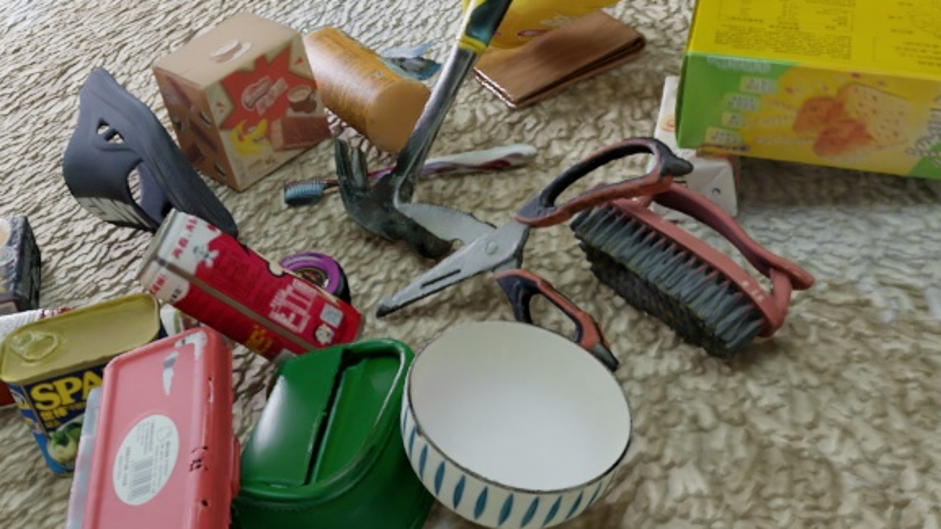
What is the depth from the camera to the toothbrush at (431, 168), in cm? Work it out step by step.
Edges: (282, 196), (538, 150)
Real size across the view ≈ 18.6 cm
Size in the image = sqrt((538 - 282)^2 + (196 - 150)^2) = 260 px
Focal length ≈ 1500 px
Distance from the camera = focal length * real size / size in the image = 1500 * 18.6 / 260 = 107.3 cm
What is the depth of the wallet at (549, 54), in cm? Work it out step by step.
Edges: (487, 88), (635, 29)
Real size across the view ≈ 12.2 cm
Size in the image = sqrt((635 - 487)^2 + (88 - 29)^2) = 159 px
Distance from the camera = focal length * real size / size in the image = 1500 * 12.2 / 159 = 115.1 cm
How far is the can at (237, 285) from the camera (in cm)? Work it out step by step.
Edges: (156, 230), (353, 342)
Real size across the view ≈ 13.4 cm
Size in the image = sqrt((353 - 156)^2 + (342 - 230)^2) = 227 px
Distance from the camera = focal length * real size / size in the image = 1500 * 13.4 / 227 = 88.5 cm
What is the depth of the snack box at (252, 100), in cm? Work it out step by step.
Edges: (175, 137), (308, 63)
Real size across the view ≈ 11.6 cm
Size in the image = sqrt((308 - 175)^2 + (137 - 63)^2) = 152 px
Distance from the camera = focal length * real size / size in the image = 1500 * 11.6 / 152 = 114.5 cm
